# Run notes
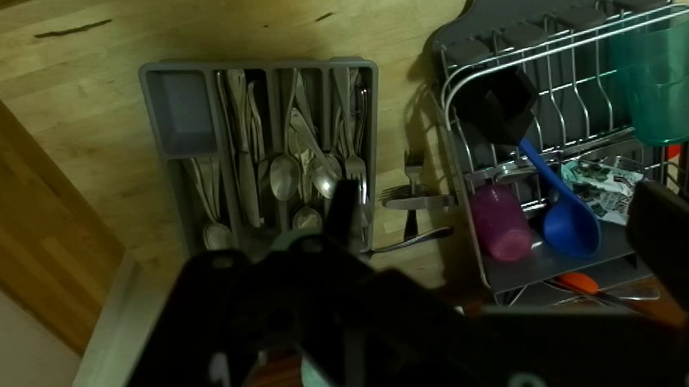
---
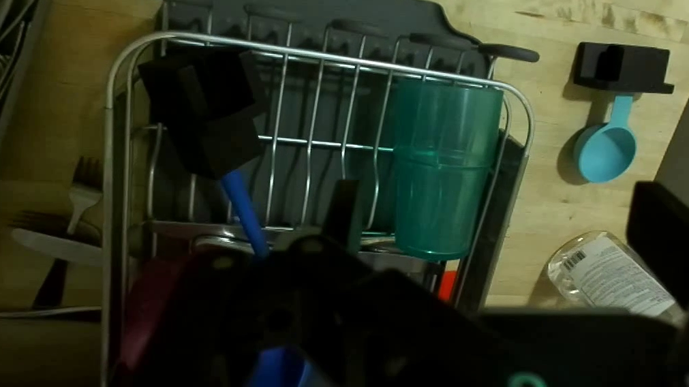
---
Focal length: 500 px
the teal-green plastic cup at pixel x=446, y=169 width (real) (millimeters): 79
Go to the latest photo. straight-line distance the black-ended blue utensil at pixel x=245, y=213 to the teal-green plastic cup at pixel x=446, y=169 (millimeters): 161
